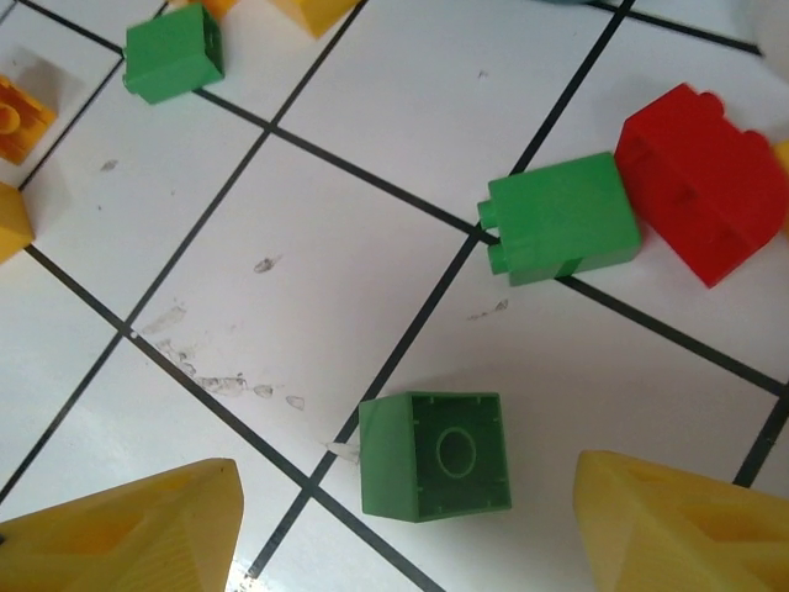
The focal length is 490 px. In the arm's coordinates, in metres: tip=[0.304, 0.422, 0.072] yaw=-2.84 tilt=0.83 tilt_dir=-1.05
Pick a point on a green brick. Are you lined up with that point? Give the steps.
Green brick: at (435, 454)
Where the gripper would land if lowered vertically: (435, 479)
Offset right in the picture ≈ 0.000 m
Offset up in the picture ≈ 0.006 m
Picture right, in the arm's axes = (cos(yaw), sin(yaw)) = (cos(-2.84), sin(-2.84)) = (-0.955, -0.297)
Picture up, in the arm's axes = (-sin(yaw), cos(yaw)) = (0.297, -0.955)
Move = offset right × picture right + offset up × picture up = 0.000 × (-0.955, -0.297) + 0.006 × (0.297, -0.955) = (0.002, -0.006) m
Goal = tip + move = (0.304, 0.422) + (0.002, -0.006) = (0.306, 0.416) m
Length of the move = √(0.002² + (-0.006)²) = 0.006 m
Lined up (within 0.02 m)? 0.006 < 0.02, so yes
